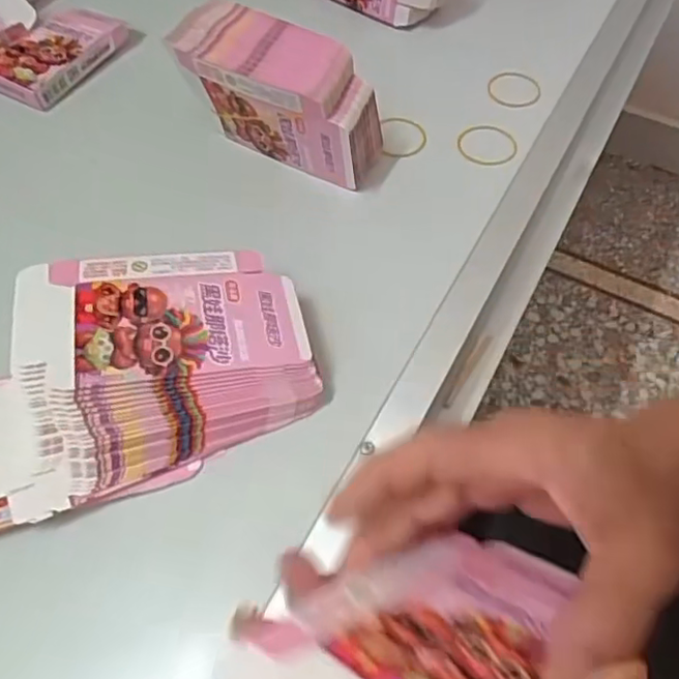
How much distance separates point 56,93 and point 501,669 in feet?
1.710

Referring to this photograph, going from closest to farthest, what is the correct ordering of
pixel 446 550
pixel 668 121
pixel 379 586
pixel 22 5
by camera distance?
pixel 379 586 < pixel 446 550 < pixel 22 5 < pixel 668 121

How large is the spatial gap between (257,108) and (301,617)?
32.3 cm

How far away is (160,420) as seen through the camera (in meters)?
0.335

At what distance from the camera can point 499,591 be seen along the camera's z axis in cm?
26.1

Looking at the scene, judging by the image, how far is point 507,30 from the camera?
610mm

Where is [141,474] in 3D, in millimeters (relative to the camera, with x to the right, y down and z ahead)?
(-102, 69, 347)

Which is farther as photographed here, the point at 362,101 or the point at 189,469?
the point at 362,101

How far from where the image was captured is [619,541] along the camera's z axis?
0.744 feet

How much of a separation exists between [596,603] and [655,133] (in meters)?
1.449

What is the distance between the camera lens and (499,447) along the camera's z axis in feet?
0.790

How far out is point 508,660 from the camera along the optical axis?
0.222 meters

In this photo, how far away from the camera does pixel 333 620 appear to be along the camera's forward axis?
236 mm

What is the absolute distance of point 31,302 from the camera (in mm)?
349

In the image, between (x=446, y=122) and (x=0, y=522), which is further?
(x=446, y=122)

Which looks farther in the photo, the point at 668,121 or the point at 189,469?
the point at 668,121

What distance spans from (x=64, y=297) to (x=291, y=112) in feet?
0.596

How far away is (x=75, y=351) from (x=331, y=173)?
216 millimetres

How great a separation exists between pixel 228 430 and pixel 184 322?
0.062 m

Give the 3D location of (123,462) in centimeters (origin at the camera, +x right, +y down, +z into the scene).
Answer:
(-10.9, 6.1, 34.1)

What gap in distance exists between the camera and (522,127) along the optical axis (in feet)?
2.104

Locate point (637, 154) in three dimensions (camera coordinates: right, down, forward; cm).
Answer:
(70.5, -43.7, 144.3)

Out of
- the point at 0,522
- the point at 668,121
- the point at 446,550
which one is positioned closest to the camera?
the point at 446,550
